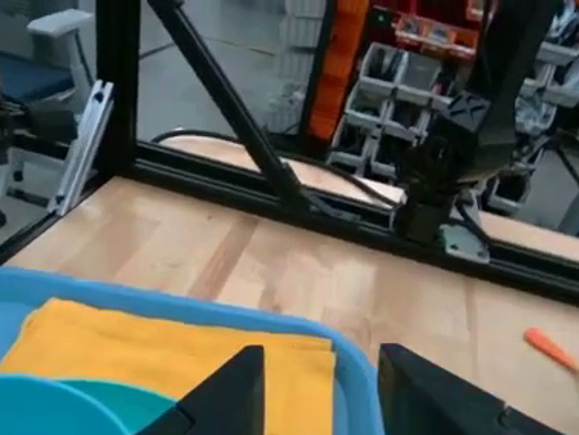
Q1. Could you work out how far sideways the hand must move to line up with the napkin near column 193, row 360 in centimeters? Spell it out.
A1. Left by seven centimetres.

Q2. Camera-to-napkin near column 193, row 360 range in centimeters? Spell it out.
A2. Thirty-seven centimetres.

